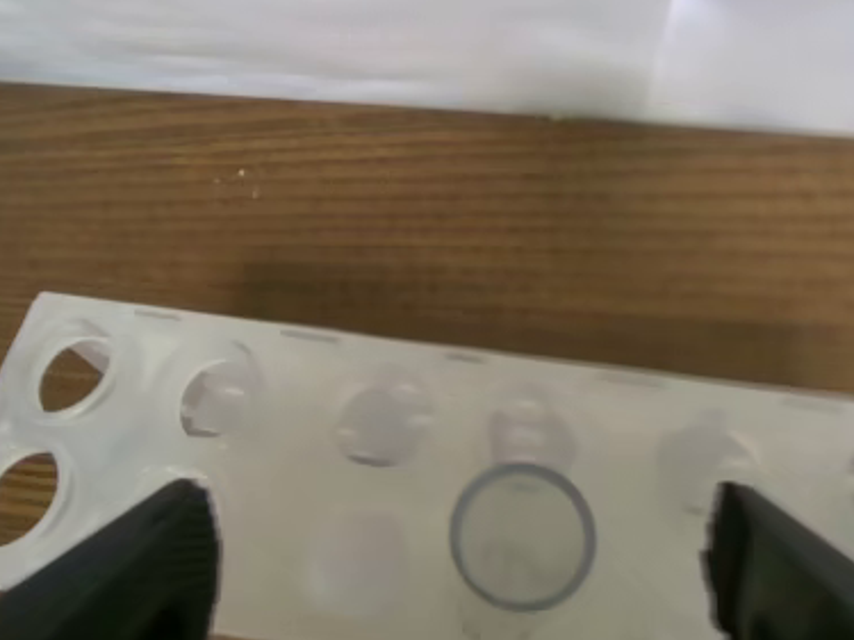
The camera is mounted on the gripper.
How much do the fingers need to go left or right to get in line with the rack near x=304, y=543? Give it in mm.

27 millimeters to the left, approximately.

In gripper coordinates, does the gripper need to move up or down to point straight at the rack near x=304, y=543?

Shift down.

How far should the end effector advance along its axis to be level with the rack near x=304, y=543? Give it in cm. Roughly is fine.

Approx. 2 centimeters.

